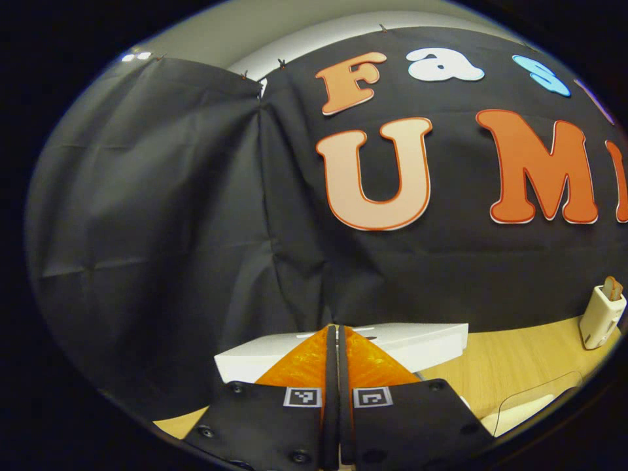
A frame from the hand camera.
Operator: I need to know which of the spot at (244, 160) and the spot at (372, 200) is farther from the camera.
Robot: The spot at (244, 160) lies farther out.
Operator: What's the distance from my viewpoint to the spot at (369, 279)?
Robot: It's 55.4 cm away.
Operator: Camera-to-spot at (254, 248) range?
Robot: It's about 69.7 cm away.
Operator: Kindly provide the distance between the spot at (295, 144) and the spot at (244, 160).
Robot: Best guess: 20.8 cm.
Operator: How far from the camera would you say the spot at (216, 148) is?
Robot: 63.2 cm or so.
